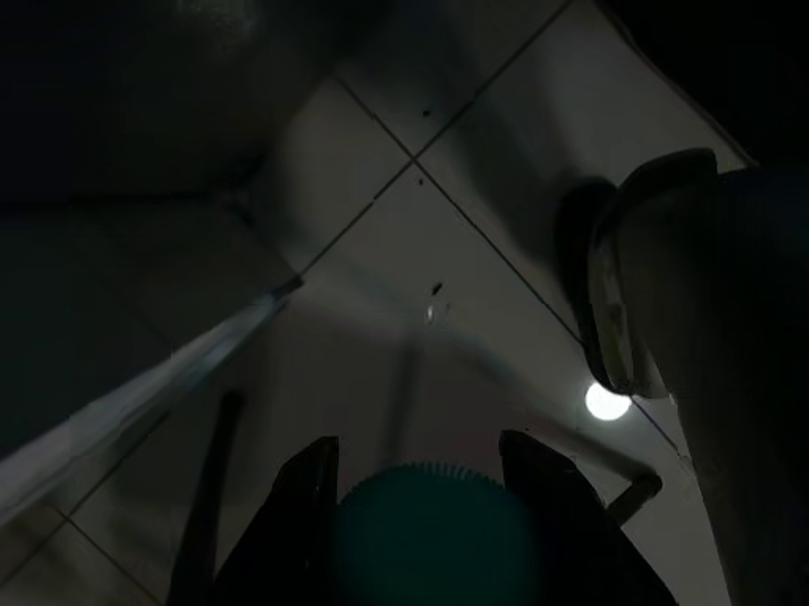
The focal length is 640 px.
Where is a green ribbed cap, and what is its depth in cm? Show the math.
Pixel: (434, 576)
Opposite edges: (332, 581), (537, 587)
Span in the image = sqrt((537 - 332)^2 + (587 - 581)^2) = 205 px
True span: about 2.5 cm
Distance = focal length * true span / span in the image = 640 * 2.5 / 205 = 7.8 cm
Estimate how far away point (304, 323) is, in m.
0.649
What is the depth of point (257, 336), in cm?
65.6
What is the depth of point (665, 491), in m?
0.649
